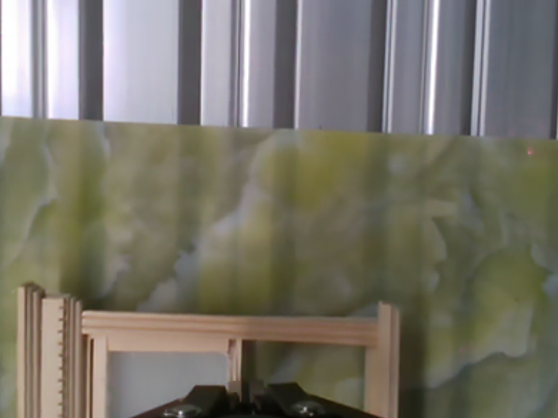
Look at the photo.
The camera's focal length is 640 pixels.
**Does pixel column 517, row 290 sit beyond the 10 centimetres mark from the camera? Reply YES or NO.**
YES

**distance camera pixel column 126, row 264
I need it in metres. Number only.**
0.263

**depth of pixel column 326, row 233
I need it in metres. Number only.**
0.273

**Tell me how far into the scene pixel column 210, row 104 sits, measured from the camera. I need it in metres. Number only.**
0.266

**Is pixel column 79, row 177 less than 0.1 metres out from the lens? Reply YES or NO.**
NO

